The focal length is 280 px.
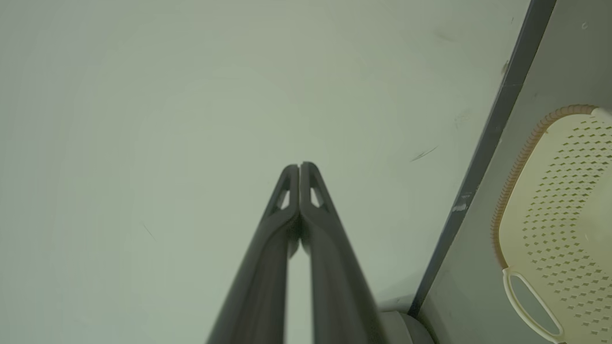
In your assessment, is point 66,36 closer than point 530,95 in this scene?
Yes

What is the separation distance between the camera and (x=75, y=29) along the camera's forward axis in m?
0.330

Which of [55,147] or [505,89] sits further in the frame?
[505,89]

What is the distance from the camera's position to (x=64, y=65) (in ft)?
1.139

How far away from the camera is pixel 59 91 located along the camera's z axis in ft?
1.180

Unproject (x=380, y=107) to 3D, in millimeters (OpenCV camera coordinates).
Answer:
(125, -110, 487)

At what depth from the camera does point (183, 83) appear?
15.55 inches

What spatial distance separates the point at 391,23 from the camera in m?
0.425

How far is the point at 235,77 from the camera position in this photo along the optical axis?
407mm

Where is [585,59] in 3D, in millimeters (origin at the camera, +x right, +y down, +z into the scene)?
(378, -153, 387)

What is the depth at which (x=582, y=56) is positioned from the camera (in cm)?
38.9

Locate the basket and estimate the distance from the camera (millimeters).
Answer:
(580,233), 420 millimeters

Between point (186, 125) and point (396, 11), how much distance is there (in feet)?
1.168

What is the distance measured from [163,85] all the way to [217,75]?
0.078 m

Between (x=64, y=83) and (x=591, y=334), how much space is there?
2.388 feet

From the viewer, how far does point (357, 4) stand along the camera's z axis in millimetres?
398

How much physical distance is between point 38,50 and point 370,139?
20.11 inches
